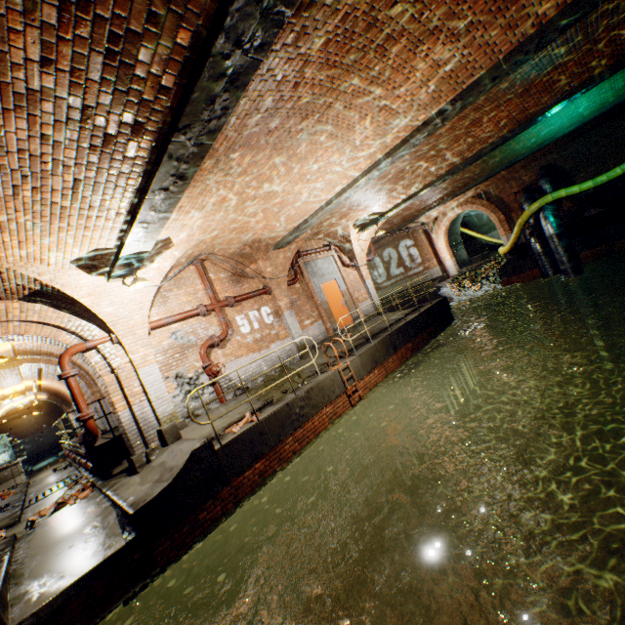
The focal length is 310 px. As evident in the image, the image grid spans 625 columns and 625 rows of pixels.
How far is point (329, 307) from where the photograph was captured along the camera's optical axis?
1299cm

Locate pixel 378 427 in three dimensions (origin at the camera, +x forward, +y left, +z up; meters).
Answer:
(9.71, -2.05, -3.57)

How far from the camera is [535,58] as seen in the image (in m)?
6.41

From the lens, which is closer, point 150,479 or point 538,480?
point 150,479

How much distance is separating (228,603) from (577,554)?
7.28 metres

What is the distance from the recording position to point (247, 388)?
31.7ft

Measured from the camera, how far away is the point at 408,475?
9961 mm

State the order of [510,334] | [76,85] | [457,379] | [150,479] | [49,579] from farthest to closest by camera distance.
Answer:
[510,334] > [457,379] > [150,479] > [49,579] > [76,85]

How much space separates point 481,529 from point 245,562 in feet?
19.7

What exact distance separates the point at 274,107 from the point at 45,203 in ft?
11.4

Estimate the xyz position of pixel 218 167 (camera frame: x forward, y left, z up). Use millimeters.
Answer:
(5117, 1543, 2375)

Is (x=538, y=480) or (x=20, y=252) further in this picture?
(x=538, y=480)

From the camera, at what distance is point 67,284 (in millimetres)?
6547

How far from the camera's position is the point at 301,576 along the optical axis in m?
6.85

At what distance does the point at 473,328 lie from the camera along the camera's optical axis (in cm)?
1936

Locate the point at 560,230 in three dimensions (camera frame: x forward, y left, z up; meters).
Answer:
(13.04, -10.33, 3.40)

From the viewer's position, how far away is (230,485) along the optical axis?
6465mm

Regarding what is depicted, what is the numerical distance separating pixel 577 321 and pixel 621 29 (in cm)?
1226

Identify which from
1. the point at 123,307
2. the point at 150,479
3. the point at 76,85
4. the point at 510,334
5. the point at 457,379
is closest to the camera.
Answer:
the point at 76,85

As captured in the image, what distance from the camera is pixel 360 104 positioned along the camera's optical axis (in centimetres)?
543

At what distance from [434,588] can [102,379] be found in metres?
9.16

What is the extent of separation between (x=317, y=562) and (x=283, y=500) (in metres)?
1.68
